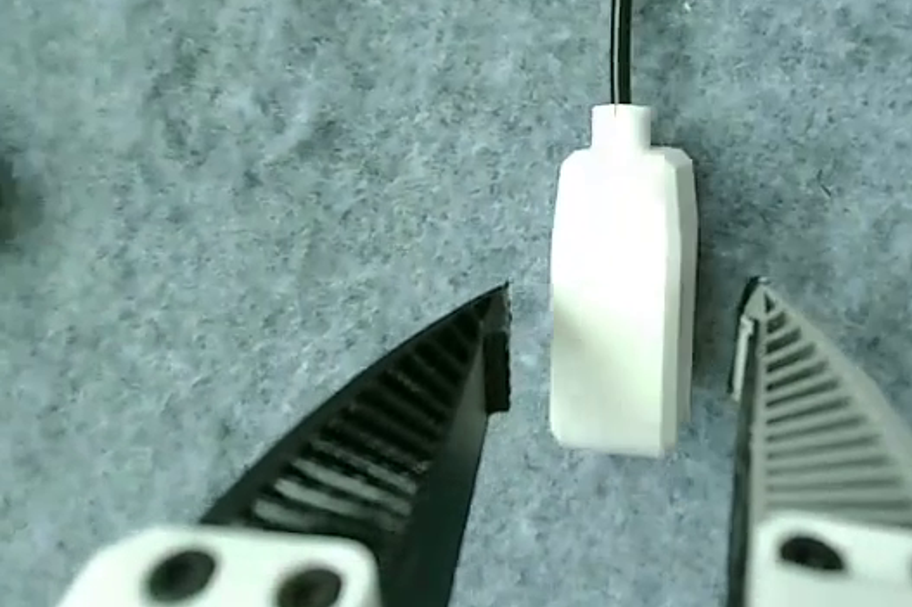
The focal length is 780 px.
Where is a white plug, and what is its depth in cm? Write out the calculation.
Pixel: (625, 210)
Edges: (614, 454), (630, 105)
Span in pixels = √((630 − 614)² + (454 − 105)²) = 349 px
Real span ≈ 5.7 cm
Distance from the camera = focal length × real span ÷ span in pixels = 780 × 5.7 ÷ 349 = 12.7 cm
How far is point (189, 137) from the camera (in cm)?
15.5
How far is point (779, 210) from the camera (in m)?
0.14
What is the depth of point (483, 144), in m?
0.15
